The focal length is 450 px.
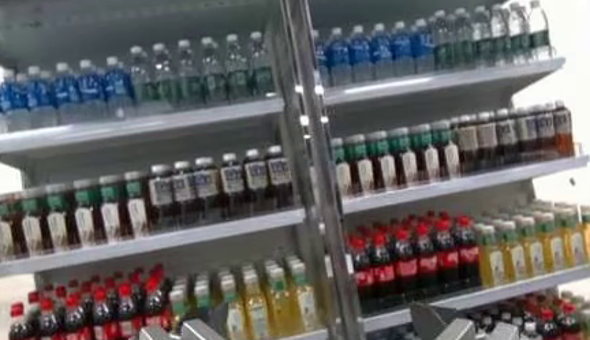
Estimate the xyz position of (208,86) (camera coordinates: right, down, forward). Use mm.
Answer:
(-258, -245, 1359)

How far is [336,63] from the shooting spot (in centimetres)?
144.5

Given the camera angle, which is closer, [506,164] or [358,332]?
[358,332]

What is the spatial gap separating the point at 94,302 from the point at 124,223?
0.761 feet

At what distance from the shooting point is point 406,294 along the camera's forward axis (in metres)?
1.362

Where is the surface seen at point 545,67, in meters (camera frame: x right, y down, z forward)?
(0.839, -0.340, 1.530)

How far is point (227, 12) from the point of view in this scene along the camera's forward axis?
1.520 m

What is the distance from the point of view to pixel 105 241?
125.7 centimetres

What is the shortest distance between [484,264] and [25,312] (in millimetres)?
1373

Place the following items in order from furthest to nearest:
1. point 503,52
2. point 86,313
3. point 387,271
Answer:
point 503,52
point 387,271
point 86,313

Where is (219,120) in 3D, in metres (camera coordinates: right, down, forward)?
(-0.221, -0.141, 1.330)

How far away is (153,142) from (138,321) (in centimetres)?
58.7

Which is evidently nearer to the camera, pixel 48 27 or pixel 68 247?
pixel 68 247

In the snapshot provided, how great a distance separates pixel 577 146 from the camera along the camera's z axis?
1544 millimetres

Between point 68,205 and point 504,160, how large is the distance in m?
1.350

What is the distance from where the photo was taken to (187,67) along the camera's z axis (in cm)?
135.5

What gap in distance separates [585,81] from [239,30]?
1.624m

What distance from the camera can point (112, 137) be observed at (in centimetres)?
130.0

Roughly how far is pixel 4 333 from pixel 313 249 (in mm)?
1200

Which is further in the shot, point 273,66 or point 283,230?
point 283,230

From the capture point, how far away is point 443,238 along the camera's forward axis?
139.5cm

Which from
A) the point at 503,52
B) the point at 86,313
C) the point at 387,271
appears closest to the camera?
the point at 86,313

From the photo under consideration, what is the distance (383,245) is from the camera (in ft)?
4.486
